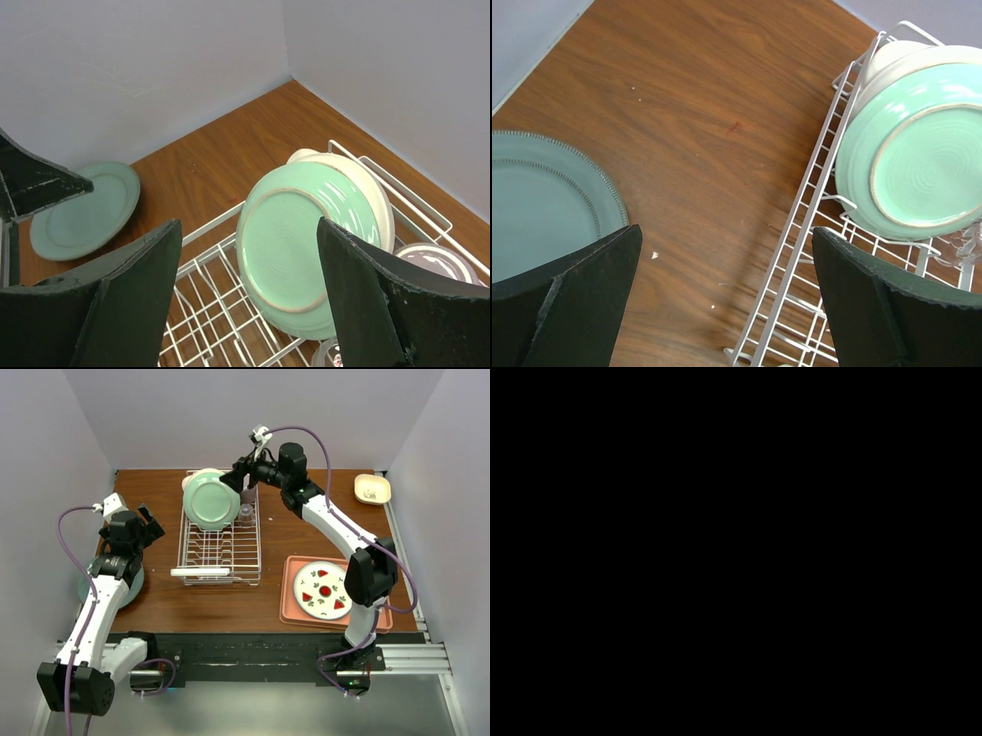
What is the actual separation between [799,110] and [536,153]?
32.4 cm

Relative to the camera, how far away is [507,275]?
0.268 metres

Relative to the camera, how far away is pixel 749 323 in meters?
0.301

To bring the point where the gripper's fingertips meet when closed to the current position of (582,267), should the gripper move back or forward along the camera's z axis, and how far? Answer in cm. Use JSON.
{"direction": "back", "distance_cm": 5.4}

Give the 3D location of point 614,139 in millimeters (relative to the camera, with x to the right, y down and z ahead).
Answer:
(-148, -54, 347)

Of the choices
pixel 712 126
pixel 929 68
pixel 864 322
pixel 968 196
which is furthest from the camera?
pixel 712 126

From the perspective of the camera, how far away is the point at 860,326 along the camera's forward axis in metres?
0.091

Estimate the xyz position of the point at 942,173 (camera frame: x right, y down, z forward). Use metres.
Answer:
(0.204, -0.013, 0.300)

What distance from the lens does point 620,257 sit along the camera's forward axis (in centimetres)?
12.3

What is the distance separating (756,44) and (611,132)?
9.45 inches

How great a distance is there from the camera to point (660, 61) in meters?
0.383

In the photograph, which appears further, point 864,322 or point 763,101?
point 763,101

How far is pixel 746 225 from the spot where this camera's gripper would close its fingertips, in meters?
0.223

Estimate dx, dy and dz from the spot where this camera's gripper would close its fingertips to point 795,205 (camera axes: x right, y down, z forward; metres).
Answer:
(0.069, -0.002, 0.191)

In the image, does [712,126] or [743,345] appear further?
[712,126]

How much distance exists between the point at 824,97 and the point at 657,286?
1.134ft

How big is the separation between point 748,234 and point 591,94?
0.251 meters

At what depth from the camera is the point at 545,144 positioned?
286 millimetres

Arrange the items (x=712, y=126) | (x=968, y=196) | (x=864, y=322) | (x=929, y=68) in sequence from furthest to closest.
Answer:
(x=712, y=126), (x=968, y=196), (x=929, y=68), (x=864, y=322)

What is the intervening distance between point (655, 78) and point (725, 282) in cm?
26.6

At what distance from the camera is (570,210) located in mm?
292

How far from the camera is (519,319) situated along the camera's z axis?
0.221ft

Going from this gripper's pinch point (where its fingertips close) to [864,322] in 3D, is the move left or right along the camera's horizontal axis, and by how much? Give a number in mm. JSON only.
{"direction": "right", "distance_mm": 44}

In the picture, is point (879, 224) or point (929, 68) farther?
point (879, 224)

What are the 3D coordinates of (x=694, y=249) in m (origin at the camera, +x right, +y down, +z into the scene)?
(-0.055, 0.074, 0.346)

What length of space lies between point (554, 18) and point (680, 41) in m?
0.149

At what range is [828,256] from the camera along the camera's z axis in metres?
0.122
